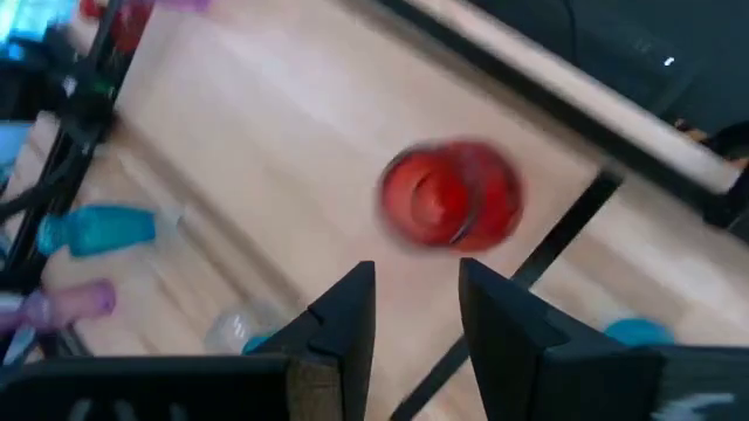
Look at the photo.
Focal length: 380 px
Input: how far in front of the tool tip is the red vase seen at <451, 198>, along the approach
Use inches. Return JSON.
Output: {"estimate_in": 2.2}
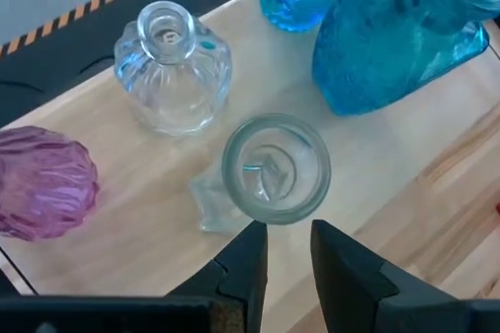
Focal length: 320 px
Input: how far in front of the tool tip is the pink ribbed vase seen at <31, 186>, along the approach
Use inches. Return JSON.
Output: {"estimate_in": 1.6}
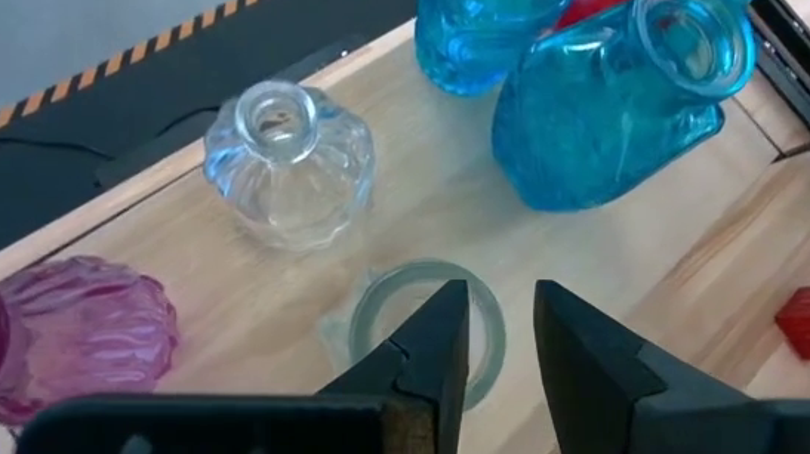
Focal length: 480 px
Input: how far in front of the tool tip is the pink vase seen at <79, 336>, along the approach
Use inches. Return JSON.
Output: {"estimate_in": 1.1}
